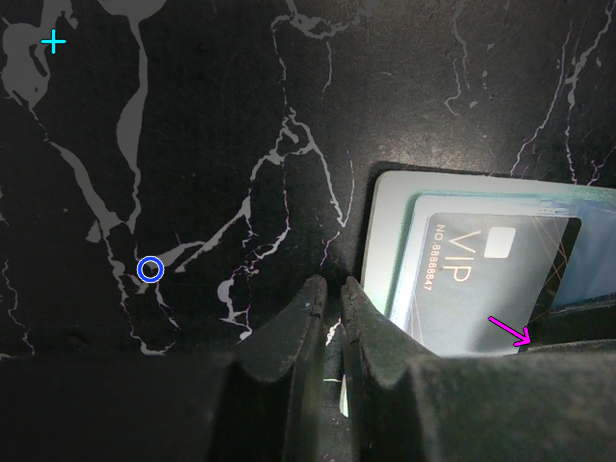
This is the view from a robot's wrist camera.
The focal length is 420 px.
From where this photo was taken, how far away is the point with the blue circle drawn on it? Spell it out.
One hundred forty-two millimetres

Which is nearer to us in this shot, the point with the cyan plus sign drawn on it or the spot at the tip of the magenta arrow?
The point with the cyan plus sign drawn on it

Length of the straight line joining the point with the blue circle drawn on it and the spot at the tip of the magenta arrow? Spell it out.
One hundred forty millimetres

